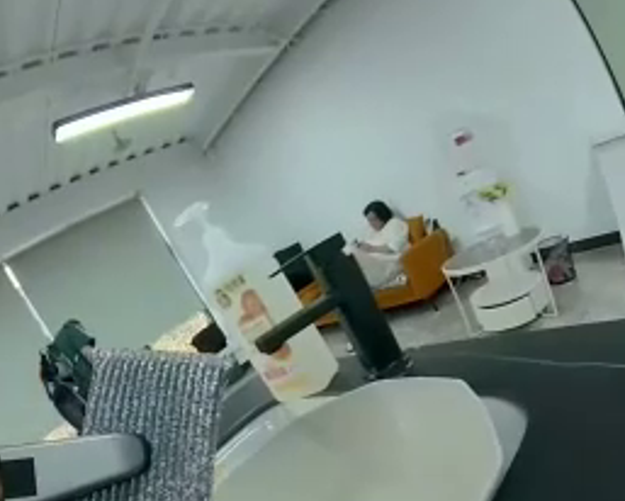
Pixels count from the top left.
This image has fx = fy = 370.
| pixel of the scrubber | [176, 407] |
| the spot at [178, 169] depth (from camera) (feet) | 15.2 |
